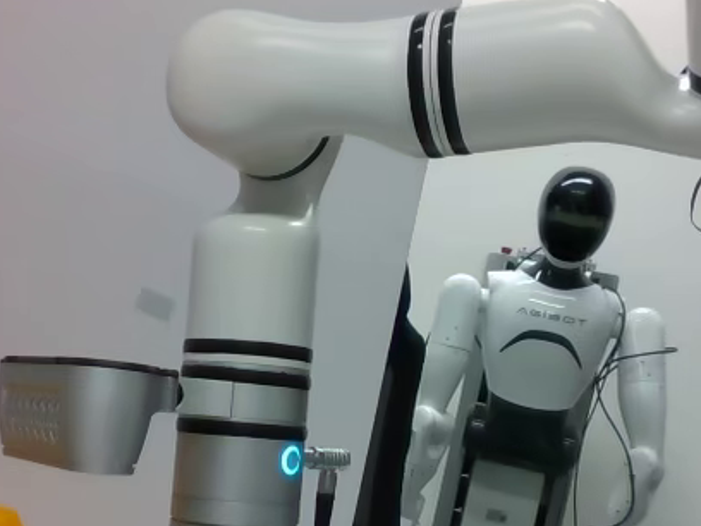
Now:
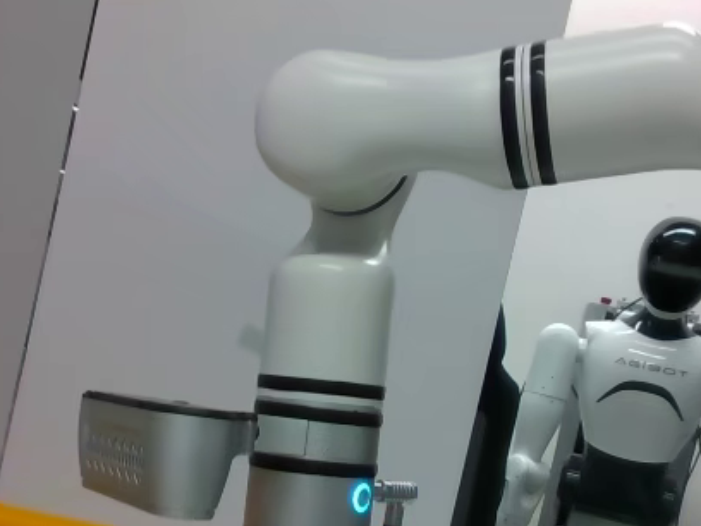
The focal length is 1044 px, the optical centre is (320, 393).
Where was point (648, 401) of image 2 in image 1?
[548, 349]
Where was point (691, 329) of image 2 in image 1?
[589, 277]
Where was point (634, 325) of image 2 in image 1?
[535, 275]
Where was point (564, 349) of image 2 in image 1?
[467, 300]
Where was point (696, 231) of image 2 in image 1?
[593, 180]
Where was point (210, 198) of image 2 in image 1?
[102, 152]
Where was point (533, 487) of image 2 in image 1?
[439, 437]
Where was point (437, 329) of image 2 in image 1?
[343, 287]
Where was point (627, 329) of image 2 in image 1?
[528, 278]
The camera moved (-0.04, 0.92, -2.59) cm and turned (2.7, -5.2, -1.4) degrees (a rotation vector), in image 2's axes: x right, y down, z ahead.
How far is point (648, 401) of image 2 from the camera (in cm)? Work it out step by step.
Match in image 1: (548, 349)
Lens distortion: small
Without the rotation = (548, 349) rotated by (-2.7, 5.2, 1.4) degrees = (650, 405)
Disparity in y = 405 − 401 = 4 px, too small to triangulate
Estimated depth ≈ 228.8 cm
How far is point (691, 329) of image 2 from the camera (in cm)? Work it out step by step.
Match in image 1: (589, 277)
Lens distortion: small
Without the rotation = (589, 277) rotated by (-2.7, 5.2, 1.4) degrees = (694, 332)
Disparity in x = 694 − 691 = 3 px, too small to triangulate
Estimated depth ≈ 234.1 cm
